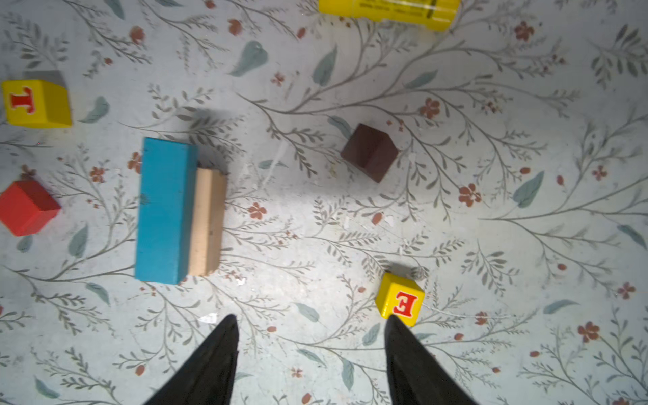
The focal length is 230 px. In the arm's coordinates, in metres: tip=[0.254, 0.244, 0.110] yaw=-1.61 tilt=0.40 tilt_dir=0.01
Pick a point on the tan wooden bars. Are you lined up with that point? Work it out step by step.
Tan wooden bars: at (207, 224)
Spot straight below the gripper: (313, 250)
Offset right in the image ≈ -0.077 m
Offset up in the image ≈ 0.027 m
Image right, in the arm's axes = (cos(yaw), sin(yaw)) = (cos(-1.61), sin(-1.61)) = (-0.039, -0.999)
Image up, in the arm's axes = (-sin(yaw), cos(yaw)) = (0.999, -0.039)
Move = offset right * image right + offset up * image up = -0.077 * (-0.039, -0.999) + 0.027 * (0.999, -0.039) = (0.030, 0.076) m
New position = tip + move = (0.254, 0.244) + (0.030, 0.076) = (0.284, 0.320) m
Length of the move = sqrt(0.030^2 + 0.076^2) = 0.082 m
Lined up (within 0.02 m)? 0.082 >= 0.02, so no
